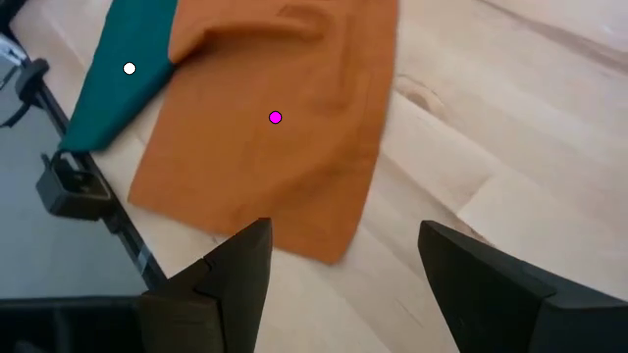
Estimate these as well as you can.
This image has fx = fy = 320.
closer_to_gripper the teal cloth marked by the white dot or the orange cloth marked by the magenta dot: the orange cloth
